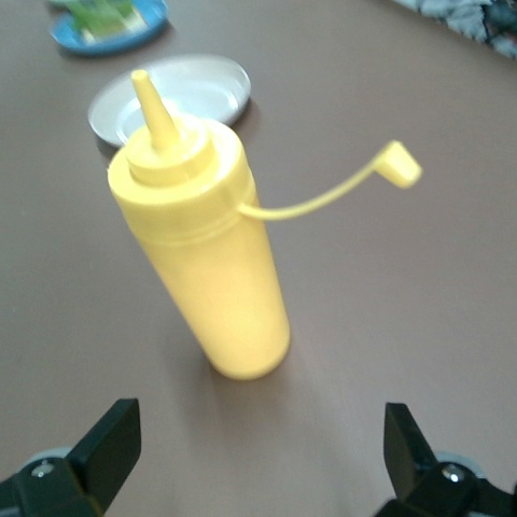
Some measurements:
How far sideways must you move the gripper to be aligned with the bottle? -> Centering the tool tip on the bottle calls for a sideways translation of 1.3 inches to the left.
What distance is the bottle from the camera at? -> Measured from the camera, the bottle is 6.5 inches away.
